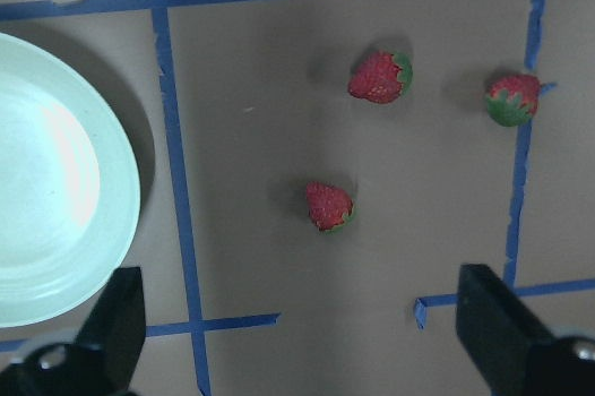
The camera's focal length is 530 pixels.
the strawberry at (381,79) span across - 3.3 centimetres
